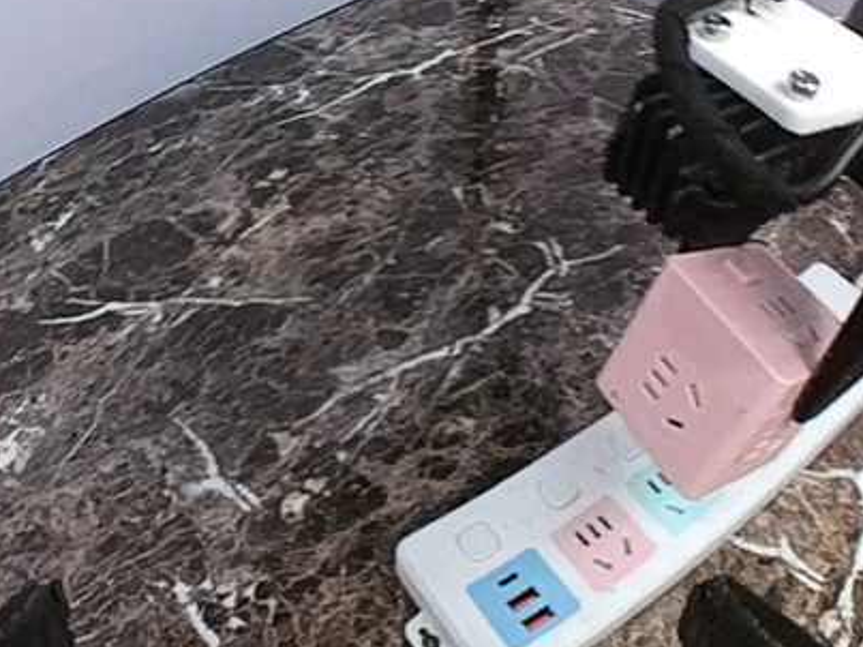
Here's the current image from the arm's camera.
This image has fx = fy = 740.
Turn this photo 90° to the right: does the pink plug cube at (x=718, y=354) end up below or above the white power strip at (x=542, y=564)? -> below
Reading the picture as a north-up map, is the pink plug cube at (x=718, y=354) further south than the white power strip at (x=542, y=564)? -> no
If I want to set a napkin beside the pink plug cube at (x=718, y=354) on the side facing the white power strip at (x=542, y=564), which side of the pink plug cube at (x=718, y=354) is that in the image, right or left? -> left
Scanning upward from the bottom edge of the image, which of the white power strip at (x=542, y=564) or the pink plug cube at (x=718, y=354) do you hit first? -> the white power strip
